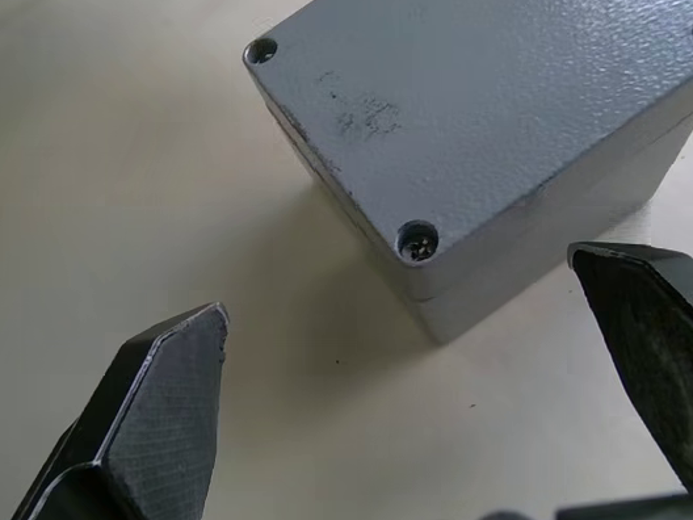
front-most of the surface at column 684, row 474, the surface at column 121, row 319 = surface at column 684, row 474
estimated depth of the surface at column 597, row 3 (metres) = 0.101
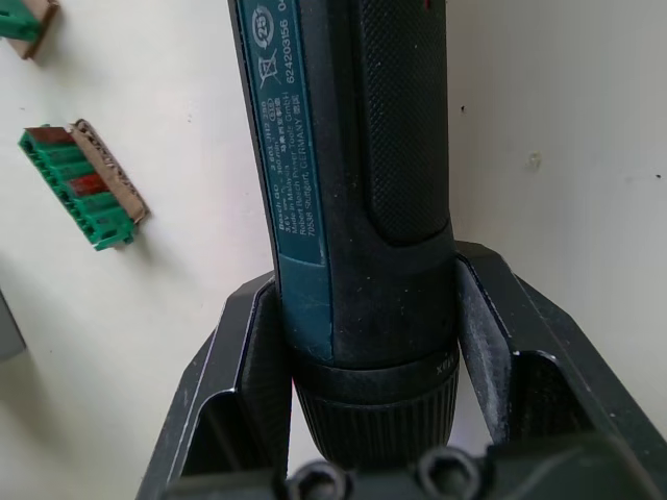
front-most of the surface at column 581, row 300, the surface at column 49, row 121 = surface at column 581, row 300
estimated depth of the surface at column 52, row 335 (metres) = 0.181
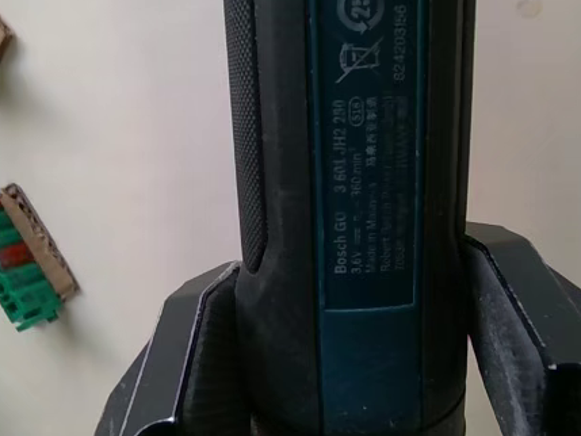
front-most of the surface at column 209, row 322, the surface at column 79, row 243 = surface at column 209, row 322
estimated depth of the surface at column 336, row 110 (metres) = 0.065
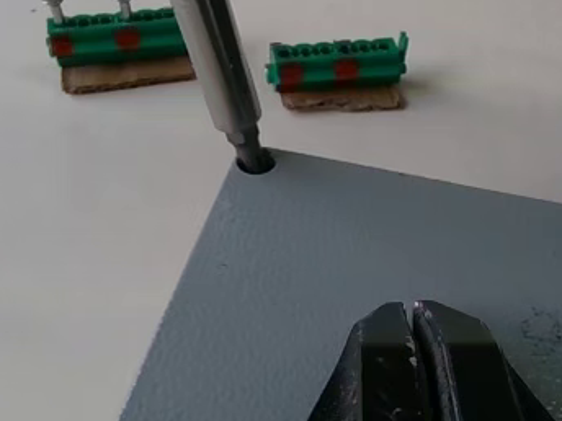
front-most of the surface at column 322, row 44, the surface at column 281, row 372 = surface at column 281, row 372
estimated depth of the surface at column 100, row 141 (metres) = 0.214
